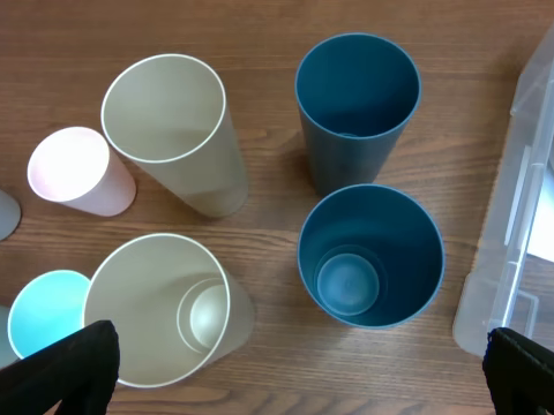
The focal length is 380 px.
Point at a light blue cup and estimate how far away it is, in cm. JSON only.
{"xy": [45, 315], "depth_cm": 33.6}
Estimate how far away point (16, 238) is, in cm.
41.4
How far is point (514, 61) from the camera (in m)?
0.47
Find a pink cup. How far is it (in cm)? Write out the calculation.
Location: (79, 176)
Endpoints: (73, 207), (96, 132)
Apparent size = sqrt((96 - 73)^2 + (207 - 132)^2) = 78 px
Actual size ≈ 7.5 cm
Depth = focal length * actual size / apparent size = 380 * 7.5 / 78 = 36.5 cm
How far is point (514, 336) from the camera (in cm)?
8.6
